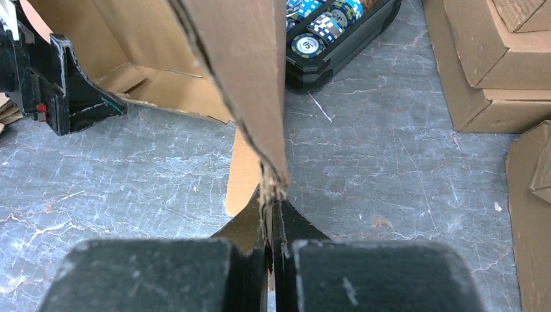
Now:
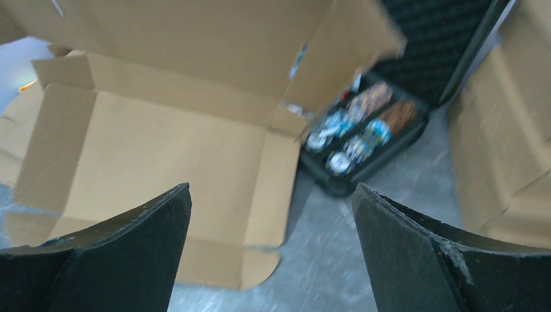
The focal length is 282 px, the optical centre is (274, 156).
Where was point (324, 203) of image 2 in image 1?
[296, 99]
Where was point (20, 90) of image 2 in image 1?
out of view
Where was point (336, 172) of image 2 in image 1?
[304, 56]
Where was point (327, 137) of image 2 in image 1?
[290, 17]
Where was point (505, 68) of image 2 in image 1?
out of view
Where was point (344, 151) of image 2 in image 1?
[311, 32]
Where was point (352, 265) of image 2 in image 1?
[332, 161]
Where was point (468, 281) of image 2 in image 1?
on the gripper
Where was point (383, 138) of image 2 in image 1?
[356, 12]
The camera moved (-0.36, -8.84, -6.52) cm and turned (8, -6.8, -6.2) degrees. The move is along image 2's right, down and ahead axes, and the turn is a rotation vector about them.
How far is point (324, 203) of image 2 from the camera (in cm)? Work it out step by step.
Same point in image 1: (296, 99)
Lens distortion: small
Without the rotation = (296, 99) rotated by (-8, 6.8, 6.2) degrees = (333, 143)
Shift in y = 143 - 203 = -60 px
Pixels from centre = 143 - 156 = -13 px
Depth = (focal length * move down - pixels from centre * move ahead) / shift = (282 * (-8.84) - (-13) * (-6.52)) / (-60) = (-2492.88 - 84.76) / (-60) = -2577.64 / (-60) = 43.0 cm
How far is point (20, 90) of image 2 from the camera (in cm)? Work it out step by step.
Same point in image 1: out of view, so can't triangulate
Depth ~ 67.5 cm
